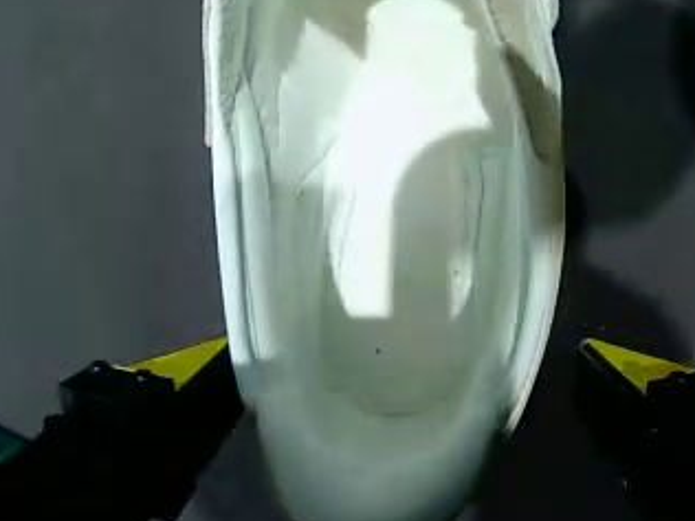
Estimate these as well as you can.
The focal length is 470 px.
**Question:** Which one is deeper in the image, the point at [564, 317] or the point at [128, 350]?
**Answer:** point at [128, 350]

**Question:** Judging from the image, how far is the point at [128, 350] from the point at [599, 497] (millimeters)?
**Answer:** 234

**Question:** In this picture, how far from the camera is the point at [203, 517] (millimeters)?
**Answer:** 215

**Question:** Give the 3D distance separating the point at [689, 122] and the point at [203, 517]. (in millimeters)
**Answer:** 307

**Question:** Which one is less deep in the scene, the point at [124, 58] or the point at [689, 122]?
**Answer:** point at [689, 122]

**Question:** Give me the depth of the point at [643, 284]. (in millimeters)
**Answer:** 166

